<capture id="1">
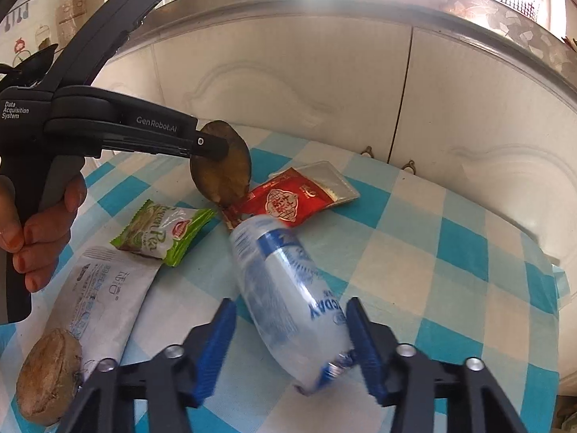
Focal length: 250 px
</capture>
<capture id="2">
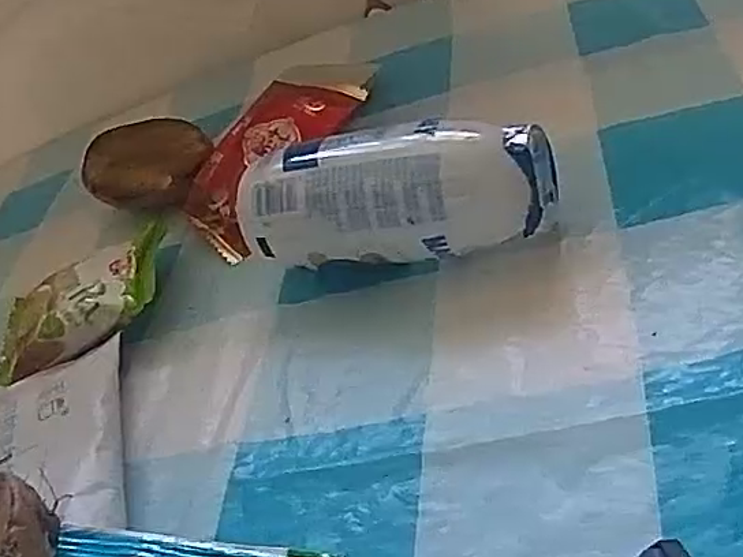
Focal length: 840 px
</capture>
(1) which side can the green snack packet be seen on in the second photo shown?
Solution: left
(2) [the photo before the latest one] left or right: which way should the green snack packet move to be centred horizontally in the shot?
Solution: right
